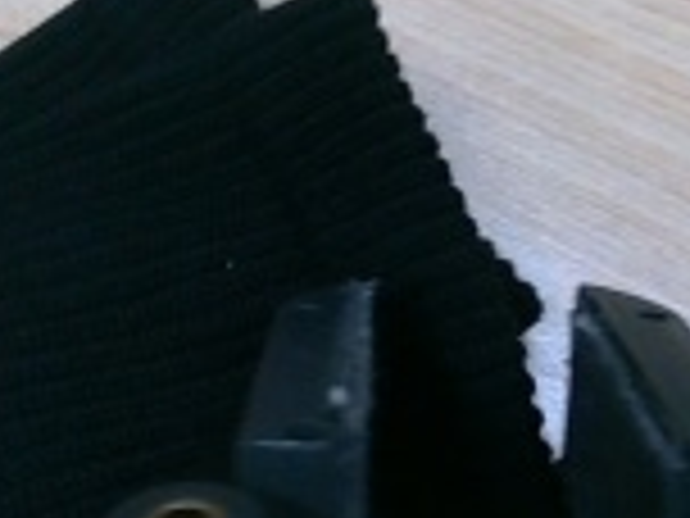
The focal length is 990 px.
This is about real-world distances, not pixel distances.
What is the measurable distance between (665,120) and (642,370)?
0.068 m

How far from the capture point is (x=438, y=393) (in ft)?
0.320

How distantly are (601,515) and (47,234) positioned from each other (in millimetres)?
66

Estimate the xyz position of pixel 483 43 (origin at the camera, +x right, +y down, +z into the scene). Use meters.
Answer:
(0.020, -0.031, 0.145)

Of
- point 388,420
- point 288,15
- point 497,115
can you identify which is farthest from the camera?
point 497,115

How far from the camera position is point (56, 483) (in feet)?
0.320

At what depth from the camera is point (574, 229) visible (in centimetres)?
13.1

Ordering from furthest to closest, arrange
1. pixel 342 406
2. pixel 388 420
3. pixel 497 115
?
pixel 497 115
pixel 388 420
pixel 342 406

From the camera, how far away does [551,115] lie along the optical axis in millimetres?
139

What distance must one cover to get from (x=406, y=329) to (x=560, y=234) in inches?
1.54

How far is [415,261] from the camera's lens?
103 mm

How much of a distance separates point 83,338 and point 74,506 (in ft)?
0.056

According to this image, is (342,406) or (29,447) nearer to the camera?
(342,406)

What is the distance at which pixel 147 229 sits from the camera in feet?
0.361

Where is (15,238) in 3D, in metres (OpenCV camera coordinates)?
(-0.036, -0.002, 0.110)

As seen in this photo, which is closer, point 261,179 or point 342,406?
point 342,406

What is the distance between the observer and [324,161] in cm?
11.1

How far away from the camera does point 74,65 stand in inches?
4.99

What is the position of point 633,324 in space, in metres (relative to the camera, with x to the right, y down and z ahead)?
(0.026, 0.006, 0.089)

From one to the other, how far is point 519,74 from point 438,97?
0.041ft

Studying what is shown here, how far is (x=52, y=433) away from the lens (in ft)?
0.325

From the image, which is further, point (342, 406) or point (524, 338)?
point (524, 338)
